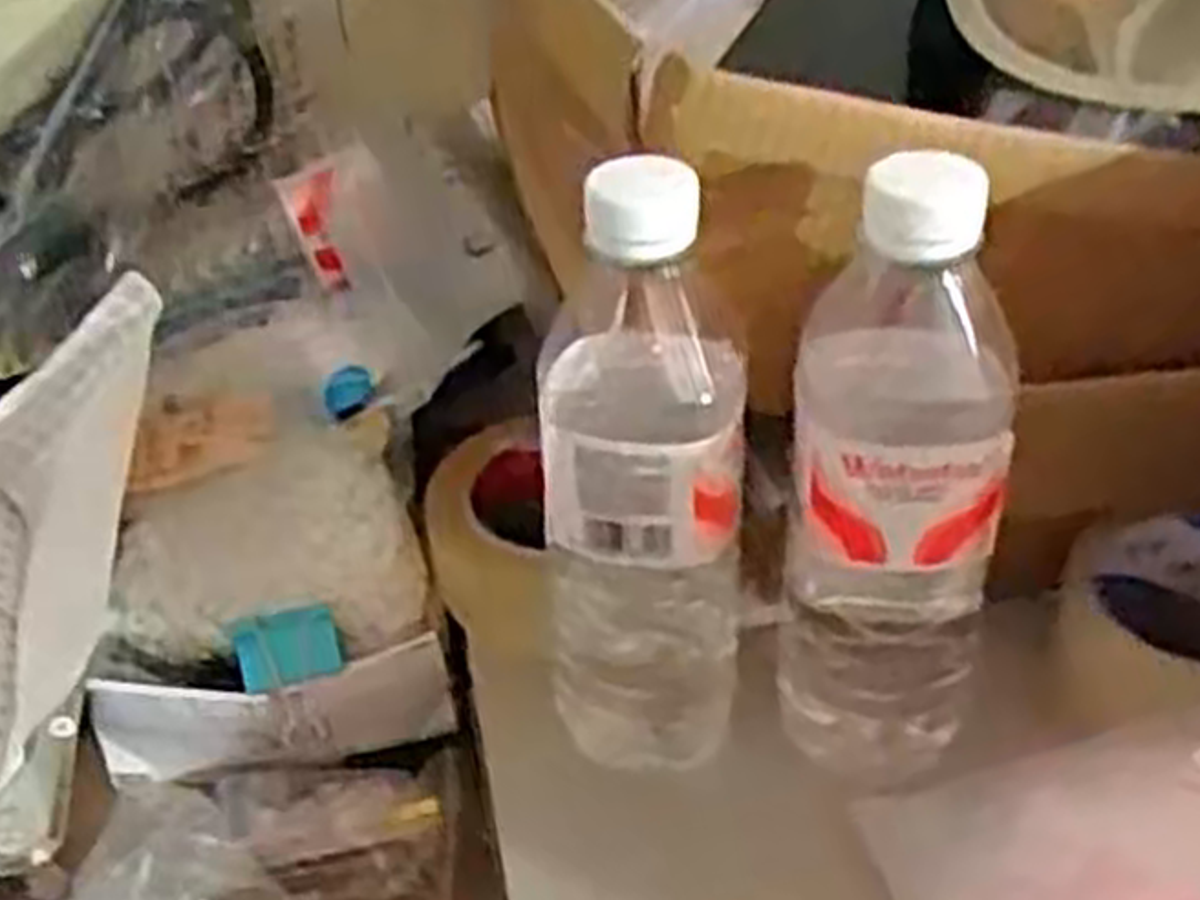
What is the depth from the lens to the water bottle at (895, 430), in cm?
46.7
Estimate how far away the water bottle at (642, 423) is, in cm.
48.7
